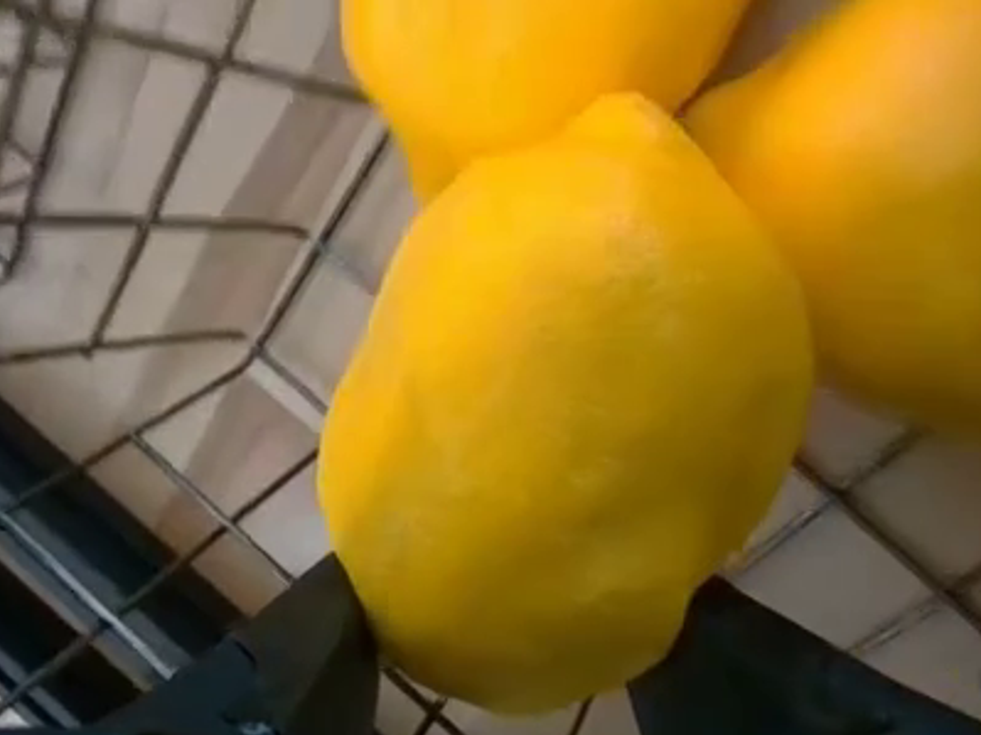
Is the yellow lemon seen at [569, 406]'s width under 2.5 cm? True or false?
False
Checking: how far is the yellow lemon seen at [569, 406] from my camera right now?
About 7.3 cm
